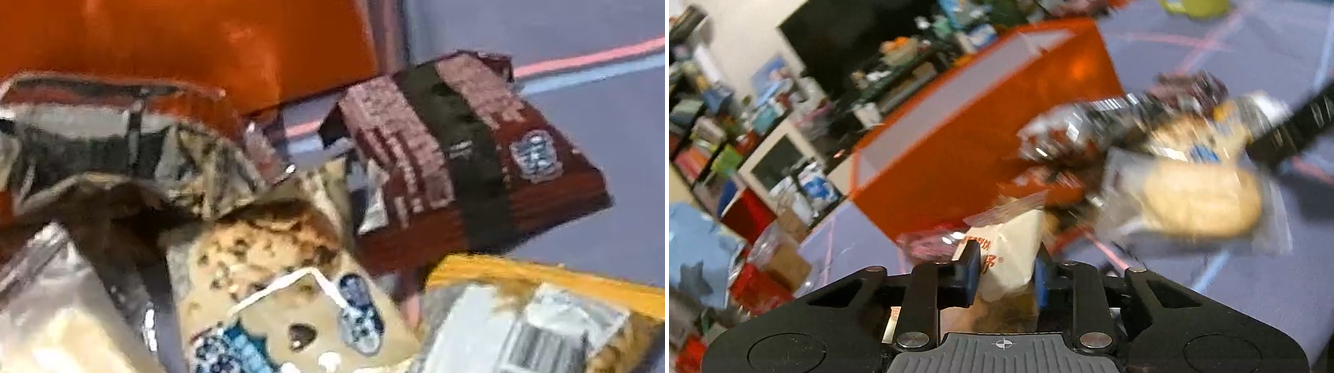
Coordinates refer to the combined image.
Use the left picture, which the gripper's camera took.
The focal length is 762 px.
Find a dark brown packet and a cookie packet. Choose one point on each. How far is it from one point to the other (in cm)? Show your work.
Dark brown packet: at (461, 156), depth ≈ 20.9 cm
Cookie packet: at (279, 329), depth ≈ 19.6 cm
Gap across the image ≈ 6.7 cm
Depth gap = 20.9 − 19.6 = 1.3 cm
Straight-line distance = √(gap across the image² + depth gap²) = √(6.7² + 1.3²) = 6.8 cm
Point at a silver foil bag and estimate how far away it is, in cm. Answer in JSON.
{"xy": [97, 147], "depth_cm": 20.4}
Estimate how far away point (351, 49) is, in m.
0.284
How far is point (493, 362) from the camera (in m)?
0.142
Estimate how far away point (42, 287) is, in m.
0.202
